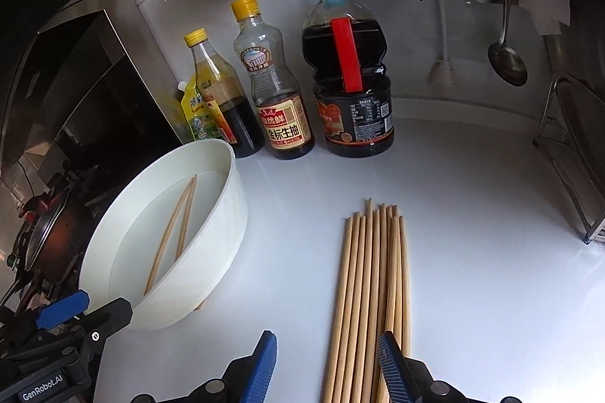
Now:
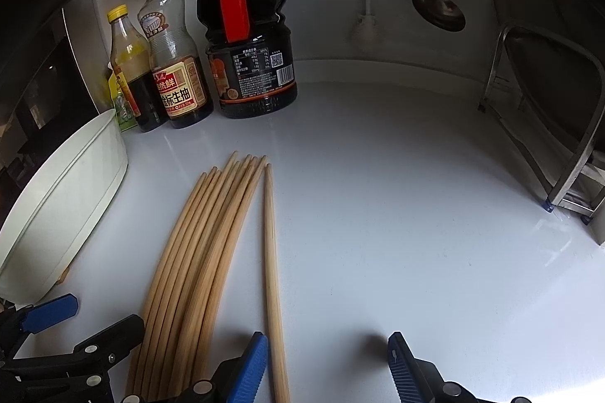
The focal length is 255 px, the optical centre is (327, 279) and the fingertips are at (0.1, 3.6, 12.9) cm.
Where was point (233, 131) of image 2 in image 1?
[339, 168]
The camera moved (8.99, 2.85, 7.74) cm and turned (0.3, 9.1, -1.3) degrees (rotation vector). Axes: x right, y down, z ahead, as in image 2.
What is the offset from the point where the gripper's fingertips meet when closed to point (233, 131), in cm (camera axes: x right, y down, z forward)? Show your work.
In image 1: (339, 168)
Lens distortion: too large to triangulate
Depth by eye ≈ 23.4 cm
Right of the camera ≈ -10.4 cm
Down from the camera ≈ -16.4 cm
Offset = (right, down, depth) - fingertips = (-10.4, -16.4, 23.4) - (0.1, 3.6, 12.9) = (-10.5, -20.0, 10.5) cm
Between the fingers? no
